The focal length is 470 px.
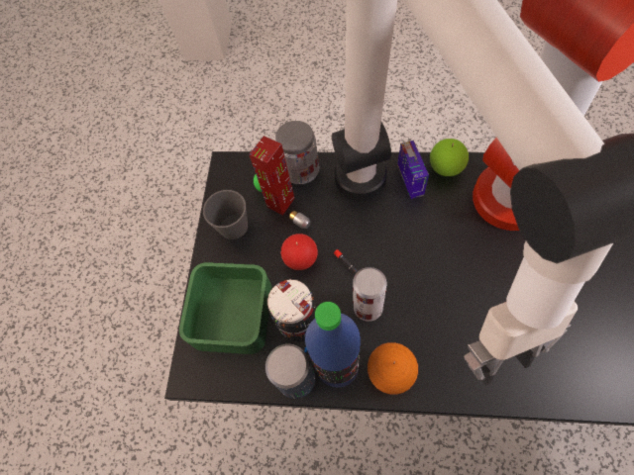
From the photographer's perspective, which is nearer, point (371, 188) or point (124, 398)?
point (371, 188)

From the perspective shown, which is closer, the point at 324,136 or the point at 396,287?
the point at 396,287

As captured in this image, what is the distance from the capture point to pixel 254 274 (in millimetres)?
869

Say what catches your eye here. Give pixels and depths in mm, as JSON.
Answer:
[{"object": "bin", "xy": [226, 308], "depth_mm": 874}, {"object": "jar", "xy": [291, 309], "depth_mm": 734}, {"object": "box", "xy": [412, 169], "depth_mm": 891}]

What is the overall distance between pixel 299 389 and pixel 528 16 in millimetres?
587

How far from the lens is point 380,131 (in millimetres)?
841

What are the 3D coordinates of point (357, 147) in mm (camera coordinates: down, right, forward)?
(-159, 71, 829)

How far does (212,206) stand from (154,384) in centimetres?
90.4

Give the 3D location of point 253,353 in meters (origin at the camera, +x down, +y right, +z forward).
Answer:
(0.207, -0.114, 0.833)

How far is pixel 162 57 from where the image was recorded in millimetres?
2223

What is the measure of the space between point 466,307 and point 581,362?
202mm

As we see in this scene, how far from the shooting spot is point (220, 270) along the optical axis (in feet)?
2.84

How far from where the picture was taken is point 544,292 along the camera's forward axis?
1.392 ft

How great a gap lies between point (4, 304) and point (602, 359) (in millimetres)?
1875

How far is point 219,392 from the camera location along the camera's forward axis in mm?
810

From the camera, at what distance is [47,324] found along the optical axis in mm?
1673

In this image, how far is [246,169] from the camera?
3.322 feet

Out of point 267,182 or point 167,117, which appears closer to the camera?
point 267,182
